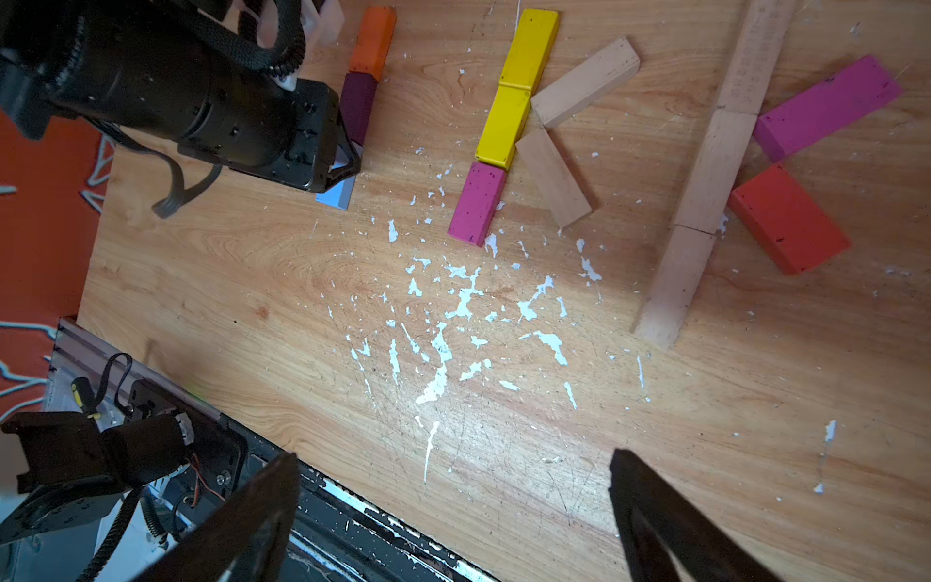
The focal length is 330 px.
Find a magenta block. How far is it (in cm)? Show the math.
Location: (475, 204)
Edges: (460, 197), (496, 209)
Size in pixels = sqrt((496 - 460)^2 + (209 - 197)^2) = 38 px
True size: about 3.2 cm
Distance from the camera = focal length * true size / size in pixels = 330 * 3.2 / 38 = 27.8 cm
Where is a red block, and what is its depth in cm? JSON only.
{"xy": [788, 218], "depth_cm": 20.0}
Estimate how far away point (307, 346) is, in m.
0.34
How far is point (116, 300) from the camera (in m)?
0.45
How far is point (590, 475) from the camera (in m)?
0.24
